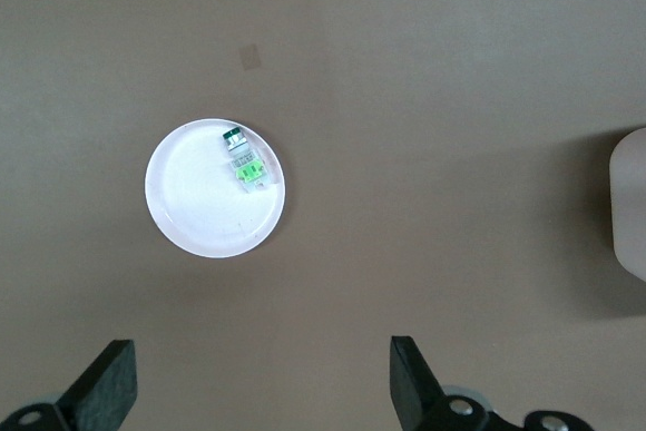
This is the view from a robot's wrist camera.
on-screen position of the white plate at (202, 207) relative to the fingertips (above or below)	above
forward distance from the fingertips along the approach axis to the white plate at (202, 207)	42.1 cm
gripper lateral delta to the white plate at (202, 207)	11.4 cm to the left
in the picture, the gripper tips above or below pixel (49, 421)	above
